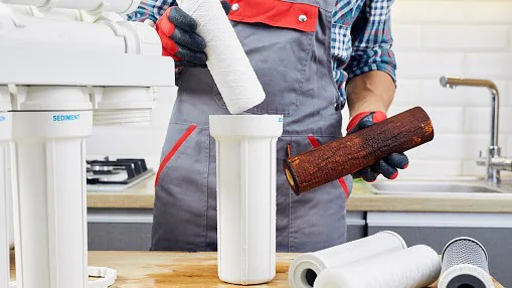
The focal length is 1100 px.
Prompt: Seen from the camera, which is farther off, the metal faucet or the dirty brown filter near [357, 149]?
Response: Between the dirty brown filter near [357, 149] and the metal faucet, the one that lies farther from the camera is the metal faucet.

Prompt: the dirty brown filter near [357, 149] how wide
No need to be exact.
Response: The dirty brown filter near [357, 149] is approximately 5 centimetres in width.

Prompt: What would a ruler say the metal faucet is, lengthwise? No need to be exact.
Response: The real-world length of the metal faucet comes to approximately 29 centimetres.

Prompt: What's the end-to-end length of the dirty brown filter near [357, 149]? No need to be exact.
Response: The maximum extent of the dirty brown filter near [357, 149] is roughly 24 centimetres.

